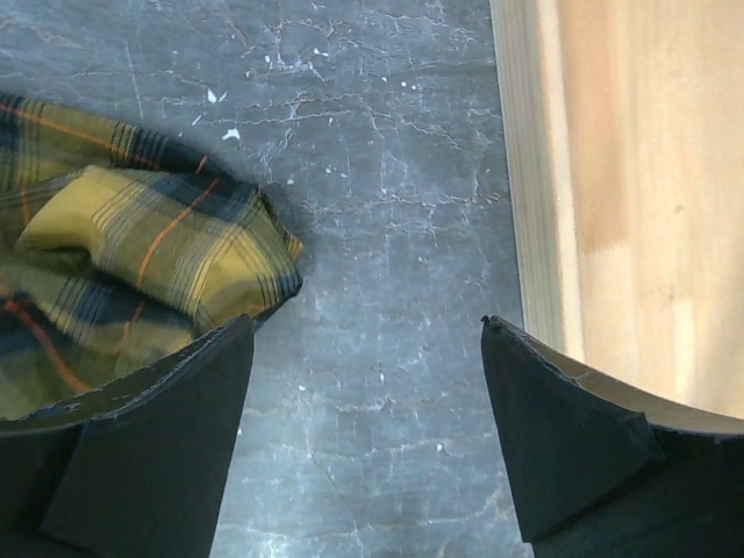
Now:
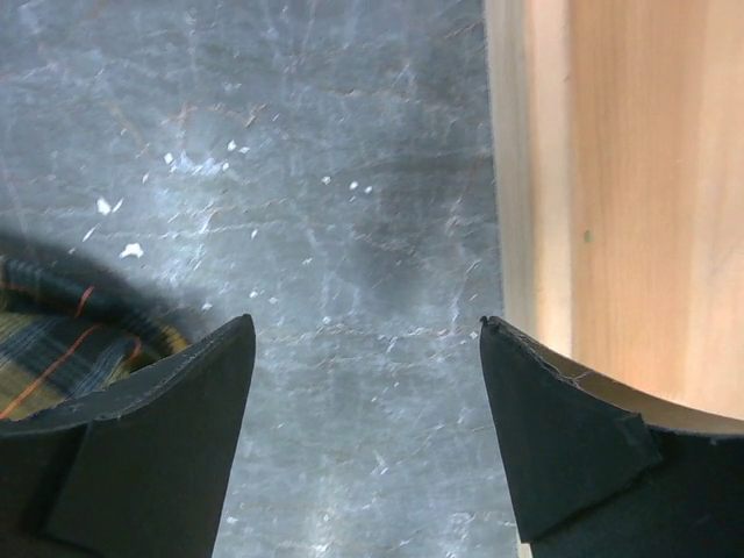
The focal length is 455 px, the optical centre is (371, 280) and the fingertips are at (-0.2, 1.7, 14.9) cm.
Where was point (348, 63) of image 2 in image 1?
out of view
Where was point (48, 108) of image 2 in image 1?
[173, 15]
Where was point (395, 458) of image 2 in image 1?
[437, 312]
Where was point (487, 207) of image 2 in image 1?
[494, 102]
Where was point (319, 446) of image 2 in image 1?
[377, 306]
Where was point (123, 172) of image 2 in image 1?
[230, 69]
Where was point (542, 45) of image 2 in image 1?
out of view
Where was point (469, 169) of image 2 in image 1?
[480, 74]
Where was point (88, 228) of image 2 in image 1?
[197, 115]
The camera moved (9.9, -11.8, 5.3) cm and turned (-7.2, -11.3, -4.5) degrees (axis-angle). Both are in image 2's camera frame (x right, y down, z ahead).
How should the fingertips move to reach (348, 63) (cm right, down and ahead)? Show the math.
Match in image 1: out of view, so can't triangulate
Depth by eye ≈ 20.5 cm
Right of the camera = (x - centre x) × depth / focal length = (348 - 371) × 20.5 / 455 = -1.0 cm
Down from the camera = (y - centre y) × depth / focal length = (63 - 280) × 20.5 / 455 = -9.8 cm
From the fingertips = (right, down, depth) - fingertips = (-1.0, -9.8, 20.5) - (-0.2, 1.7, 14.9) = (-0.8, -11.5, 5.6) cm
Would the fingertips close on that exact spot? no
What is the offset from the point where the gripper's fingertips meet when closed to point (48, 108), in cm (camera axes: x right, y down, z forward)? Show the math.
Match in image 1: (173, 15)
Lens distortion: small
Without the rotation = (173, 15) rotated by (7.2, 11.3, 4.5) degrees = (284, -60)
Disparity in x = 284 - 48 = 236 px
Pixels from centre = 284 - 371 = -87 px
Depth = (focal length × move right - pixels from centre × move ahead) / disparity = (455 × 9.9 - (-87) × 5.3) / 236 = (4504.5 - (-461.1)) / 236 = 4965.6 / 236 = 21.0 cm
Right of the camera ≈ -15.1 cm
Down from the camera ≈ -8.0 cm
From the fingertips = (right, down, depth) - fingertips = (-15.1, -8.0, 21.0) - (-0.2, 1.7, 14.9) = (-14.9, -9.7, 6.1) cm
Would the fingertips close on that exact spot? no
